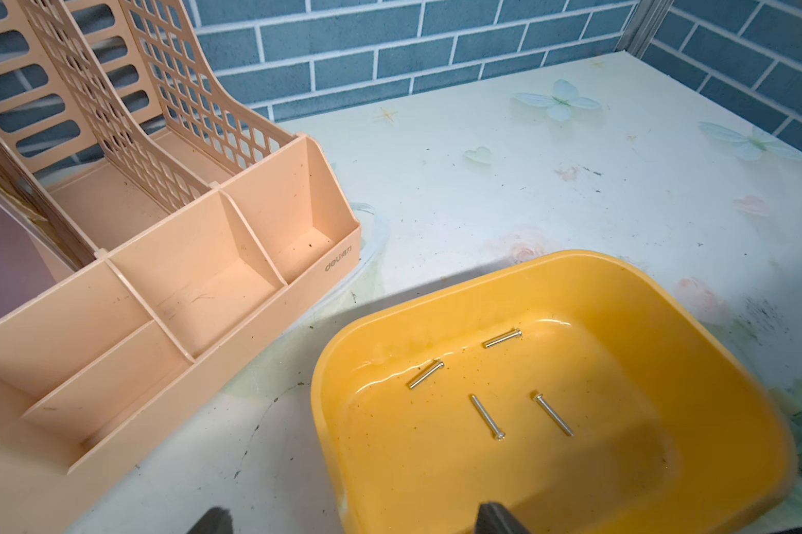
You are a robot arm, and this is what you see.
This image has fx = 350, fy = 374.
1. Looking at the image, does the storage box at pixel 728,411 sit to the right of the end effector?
yes
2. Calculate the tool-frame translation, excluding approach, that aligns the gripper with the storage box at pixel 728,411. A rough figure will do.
22 cm to the right, 5 cm down
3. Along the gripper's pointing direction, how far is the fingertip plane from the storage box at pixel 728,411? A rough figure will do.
10 cm
